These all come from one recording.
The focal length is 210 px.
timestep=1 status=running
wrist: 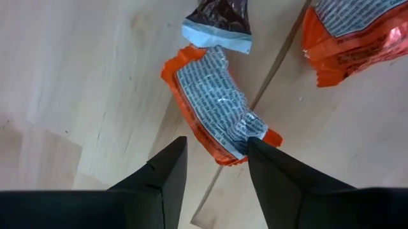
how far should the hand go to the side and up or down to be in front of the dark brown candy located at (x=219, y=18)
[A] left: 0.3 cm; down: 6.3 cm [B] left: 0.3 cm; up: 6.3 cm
[B] left: 0.3 cm; up: 6.3 cm
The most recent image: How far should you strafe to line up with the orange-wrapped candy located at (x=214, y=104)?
left: 0.5 cm
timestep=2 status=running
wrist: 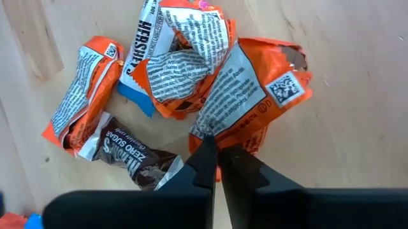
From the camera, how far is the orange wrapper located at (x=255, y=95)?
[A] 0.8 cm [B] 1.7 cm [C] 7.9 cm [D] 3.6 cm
[C] 7.9 cm
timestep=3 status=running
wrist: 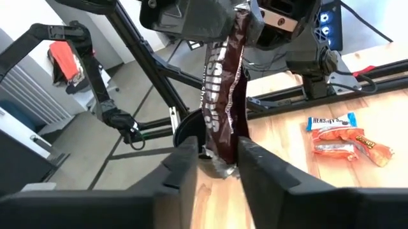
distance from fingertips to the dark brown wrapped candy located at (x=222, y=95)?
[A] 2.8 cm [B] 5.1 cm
[A] 2.8 cm
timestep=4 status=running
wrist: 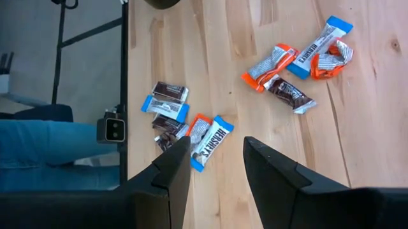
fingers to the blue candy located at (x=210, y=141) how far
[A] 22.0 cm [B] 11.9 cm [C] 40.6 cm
[A] 22.0 cm
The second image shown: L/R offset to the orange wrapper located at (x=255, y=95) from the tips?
right: 1.0 cm
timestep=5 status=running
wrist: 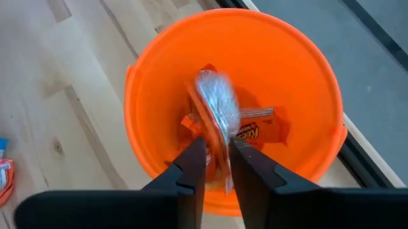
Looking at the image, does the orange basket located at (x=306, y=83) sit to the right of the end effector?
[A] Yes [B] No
[A] Yes
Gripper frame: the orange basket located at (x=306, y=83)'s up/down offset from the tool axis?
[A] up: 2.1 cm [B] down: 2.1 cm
[A] up: 2.1 cm
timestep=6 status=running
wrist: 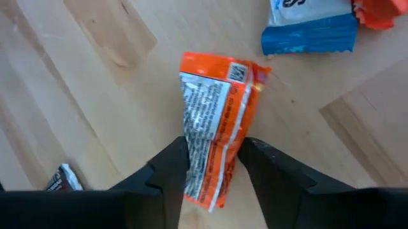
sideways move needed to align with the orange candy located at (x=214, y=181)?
left: 0.5 cm
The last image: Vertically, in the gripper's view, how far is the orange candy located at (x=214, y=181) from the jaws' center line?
down: 0.9 cm
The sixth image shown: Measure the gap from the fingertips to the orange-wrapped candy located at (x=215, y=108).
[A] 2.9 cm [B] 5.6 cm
[A] 2.9 cm
